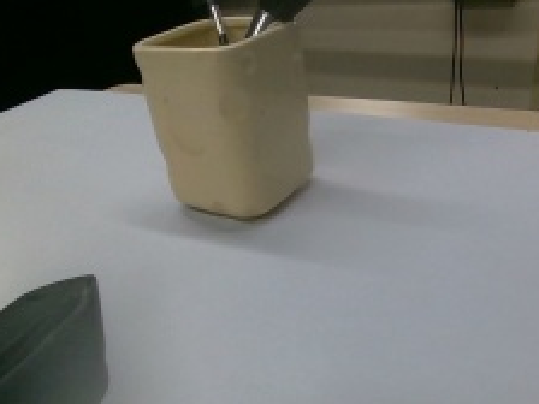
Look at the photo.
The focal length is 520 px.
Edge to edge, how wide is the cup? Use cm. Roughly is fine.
10 centimeters wide.
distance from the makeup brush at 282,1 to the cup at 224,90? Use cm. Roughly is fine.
About 7 centimeters.
